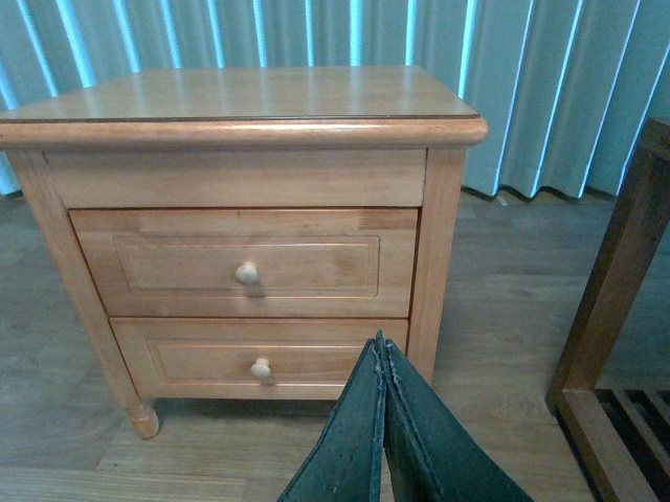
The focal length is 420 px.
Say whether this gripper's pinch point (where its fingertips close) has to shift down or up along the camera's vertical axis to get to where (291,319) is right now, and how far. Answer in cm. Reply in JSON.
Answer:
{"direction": "down", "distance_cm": 5.5}

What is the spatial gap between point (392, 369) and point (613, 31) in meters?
1.375

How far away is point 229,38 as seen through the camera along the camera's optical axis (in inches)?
46.69

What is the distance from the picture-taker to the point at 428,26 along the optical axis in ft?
3.770

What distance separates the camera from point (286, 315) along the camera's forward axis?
1.662ft

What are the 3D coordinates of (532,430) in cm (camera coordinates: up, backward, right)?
(-27.4, -64.9, 30.9)

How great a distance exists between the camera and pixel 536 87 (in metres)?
1.189

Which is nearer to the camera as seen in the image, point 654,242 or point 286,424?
point 654,242

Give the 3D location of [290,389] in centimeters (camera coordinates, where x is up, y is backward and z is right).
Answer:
(-18.5, -57.7, -6.3)

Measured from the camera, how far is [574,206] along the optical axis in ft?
4.286

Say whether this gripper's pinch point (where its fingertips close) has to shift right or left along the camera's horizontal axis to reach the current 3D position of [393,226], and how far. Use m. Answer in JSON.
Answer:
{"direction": "right", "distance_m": 0.052}

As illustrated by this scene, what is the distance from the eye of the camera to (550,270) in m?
1.014

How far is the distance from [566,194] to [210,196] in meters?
1.272

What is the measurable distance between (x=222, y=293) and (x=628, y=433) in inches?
24.01

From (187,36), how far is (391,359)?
1.349m

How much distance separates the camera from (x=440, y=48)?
3.837 feet

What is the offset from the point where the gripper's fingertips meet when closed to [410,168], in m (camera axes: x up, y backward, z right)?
(0.108, -0.305, 0.065)

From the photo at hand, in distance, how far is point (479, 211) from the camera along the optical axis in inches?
50.77

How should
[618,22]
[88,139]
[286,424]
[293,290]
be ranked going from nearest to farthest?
[88,139] → [293,290] → [286,424] → [618,22]

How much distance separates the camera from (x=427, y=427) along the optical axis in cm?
7.0

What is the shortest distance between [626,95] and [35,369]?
1605 millimetres

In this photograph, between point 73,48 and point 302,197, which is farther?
point 73,48

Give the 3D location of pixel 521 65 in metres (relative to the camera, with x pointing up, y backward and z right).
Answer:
(0.537, -1.159, 0.522)

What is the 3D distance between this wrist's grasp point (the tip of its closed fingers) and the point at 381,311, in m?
0.403

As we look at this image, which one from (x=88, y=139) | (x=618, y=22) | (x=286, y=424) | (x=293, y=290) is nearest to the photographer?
(x=88, y=139)

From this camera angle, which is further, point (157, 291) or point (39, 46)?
point (39, 46)

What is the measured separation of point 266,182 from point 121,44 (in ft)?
3.551
